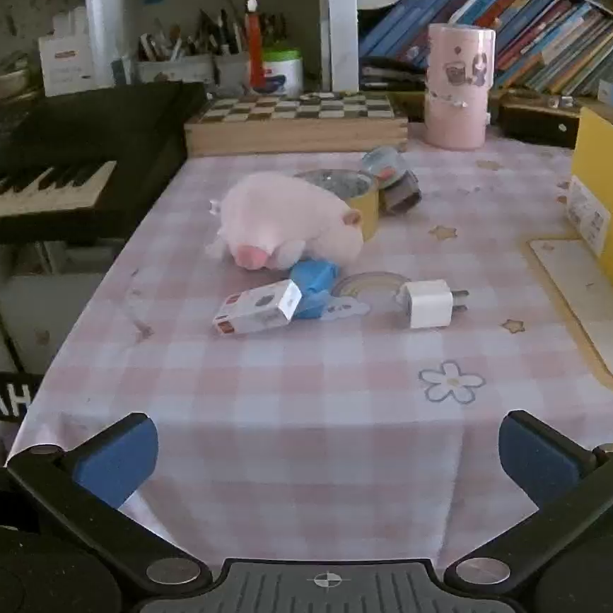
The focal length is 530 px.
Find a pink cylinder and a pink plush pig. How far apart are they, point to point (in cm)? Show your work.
Pink cylinder: pixel (459, 77), depth ~ 62.6 cm
Pink plush pig: pixel (278, 220), depth ~ 37.7 cm
Gap across the image ~ 30.0 cm
Depth gap = 62.6 - 37.7 = 24.9 cm
Distance = sqrt(gap across the image**2 + depth gap**2) = sqrt(30.0**2 + 24.9**2) = 39.0 cm
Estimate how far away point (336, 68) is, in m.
0.750
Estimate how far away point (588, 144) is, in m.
0.440
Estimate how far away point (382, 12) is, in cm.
79.4
